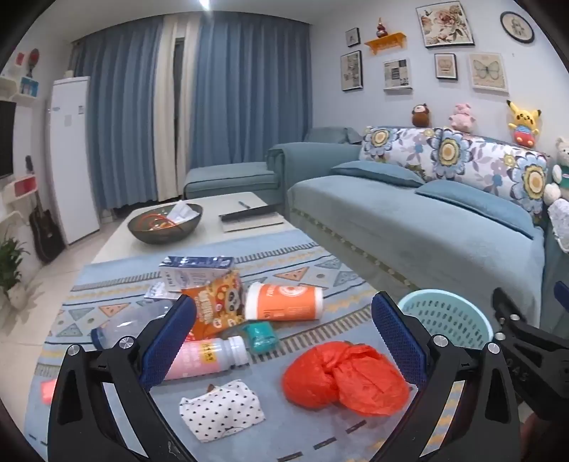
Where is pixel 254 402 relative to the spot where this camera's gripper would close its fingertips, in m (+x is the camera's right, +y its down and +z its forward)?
(-0.032, 0.148, 0.057)

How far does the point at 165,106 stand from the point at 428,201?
251.8cm

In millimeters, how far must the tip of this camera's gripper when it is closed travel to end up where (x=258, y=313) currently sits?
201

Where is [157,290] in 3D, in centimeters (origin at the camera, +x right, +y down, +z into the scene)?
(-23.3, 10.1, 34.3)

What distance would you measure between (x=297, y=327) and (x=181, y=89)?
8.517ft

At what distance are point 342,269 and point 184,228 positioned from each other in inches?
17.56

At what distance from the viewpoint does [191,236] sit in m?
0.660

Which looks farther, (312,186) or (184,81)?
(184,81)

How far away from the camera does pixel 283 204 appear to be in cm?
169.0

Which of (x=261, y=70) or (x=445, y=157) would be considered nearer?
(x=445, y=157)

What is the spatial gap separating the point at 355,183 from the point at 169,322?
125.2 cm

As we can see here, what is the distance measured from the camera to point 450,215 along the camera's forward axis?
69.6 centimetres

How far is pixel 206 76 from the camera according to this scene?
6.119 ft

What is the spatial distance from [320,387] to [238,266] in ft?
1.152

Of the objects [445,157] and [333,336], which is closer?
[333,336]

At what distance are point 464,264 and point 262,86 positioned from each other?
2599 millimetres

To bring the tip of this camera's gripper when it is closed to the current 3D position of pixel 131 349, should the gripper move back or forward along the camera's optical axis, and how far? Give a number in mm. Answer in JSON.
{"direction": "back", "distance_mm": 74}

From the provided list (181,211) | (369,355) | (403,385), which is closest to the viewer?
(403,385)

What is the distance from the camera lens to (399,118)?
1444mm

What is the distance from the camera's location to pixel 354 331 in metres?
0.308

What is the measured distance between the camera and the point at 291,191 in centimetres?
148.6

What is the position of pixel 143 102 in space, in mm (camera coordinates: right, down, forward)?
(-1510, -1412, 1656)

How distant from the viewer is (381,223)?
80.2 centimetres

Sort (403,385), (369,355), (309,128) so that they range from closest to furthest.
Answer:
1. (403,385)
2. (369,355)
3. (309,128)

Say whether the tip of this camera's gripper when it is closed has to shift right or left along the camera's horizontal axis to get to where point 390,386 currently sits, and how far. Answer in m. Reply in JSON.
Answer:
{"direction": "right", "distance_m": 0.110}

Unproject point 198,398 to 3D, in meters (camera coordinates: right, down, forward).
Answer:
(-0.098, 0.188, 0.185)

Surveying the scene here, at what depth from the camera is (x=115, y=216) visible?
2.017 m
